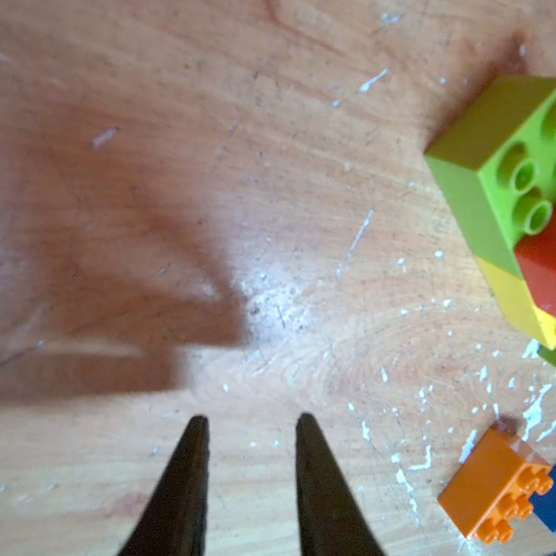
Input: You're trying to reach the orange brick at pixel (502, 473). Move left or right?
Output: right
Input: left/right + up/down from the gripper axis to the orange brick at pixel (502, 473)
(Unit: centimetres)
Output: 12.3 cm right / 9.1 cm down
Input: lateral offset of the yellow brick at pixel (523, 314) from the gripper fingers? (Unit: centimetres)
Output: 10.4 cm right
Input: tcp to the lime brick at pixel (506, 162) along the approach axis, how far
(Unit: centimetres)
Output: approx. 3.0 cm
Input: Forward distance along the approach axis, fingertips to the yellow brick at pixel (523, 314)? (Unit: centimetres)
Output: approx. 4.7 cm
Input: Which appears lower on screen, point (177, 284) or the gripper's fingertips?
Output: the gripper's fingertips
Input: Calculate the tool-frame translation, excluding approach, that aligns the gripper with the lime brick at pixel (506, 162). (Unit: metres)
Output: 0.067 m right / 0.060 m up
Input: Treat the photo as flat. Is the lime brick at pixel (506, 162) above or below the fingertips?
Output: above
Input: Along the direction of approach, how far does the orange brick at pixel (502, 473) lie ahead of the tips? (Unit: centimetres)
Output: approx. 4.4 cm
